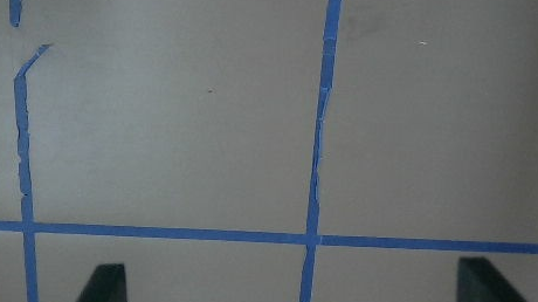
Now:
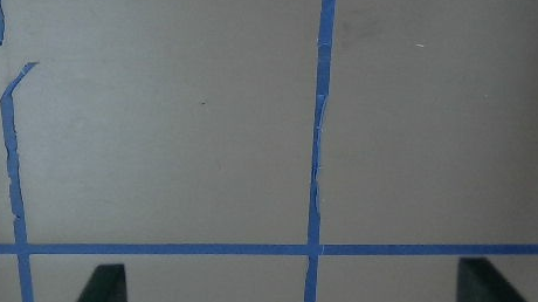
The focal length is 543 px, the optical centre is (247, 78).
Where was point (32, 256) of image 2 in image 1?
[37, 235]
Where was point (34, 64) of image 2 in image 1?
[48, 47]
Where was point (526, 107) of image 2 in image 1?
[524, 107]
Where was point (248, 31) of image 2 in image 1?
[256, 22]
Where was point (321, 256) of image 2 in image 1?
[318, 247]
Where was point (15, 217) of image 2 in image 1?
[23, 195]
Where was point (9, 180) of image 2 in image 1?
[19, 159]
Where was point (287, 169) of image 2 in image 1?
[288, 159]
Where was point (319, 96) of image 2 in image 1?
[323, 89]
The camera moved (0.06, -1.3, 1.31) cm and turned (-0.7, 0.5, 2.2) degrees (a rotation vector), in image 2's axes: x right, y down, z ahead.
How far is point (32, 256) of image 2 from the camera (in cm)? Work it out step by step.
In image 1: (37, 235)
Lens distortion: small
With the camera's turn undone = (37, 235) rotated by (0.7, -0.5, -2.2) degrees = (38, 236)
Disparity in y = 236 − 256 = -20 px
Pixels from centre = 236 − 78 = 158 px
Depth = (focal length × move down − pixels from centre × move ahead) / disparity = (543 × (-1.3) − 158 × 1.31) / (-20) = (-705.9 − 206.98) / (-20) = -912.88 / (-20) = 45.6 cm
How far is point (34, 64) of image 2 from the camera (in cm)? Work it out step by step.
In image 1: (48, 47)
Lens distortion: small
With the camera's turn undone = (48, 47) rotated by (0.7, -0.5, -2.2) degrees = (41, 48)
Disparity in y = 48 − 64 = -16 px
Pixels from centre = 48 − 78 = -30 px
Depth = (focal length × move down − pixels from centre × move ahead) / disparity = (543 × (-1.3) − (-30) × 1.31) / (-16) = (-705.9 − (-39.3)) / (-16) = -666.6 / (-16) = 41.7 cm
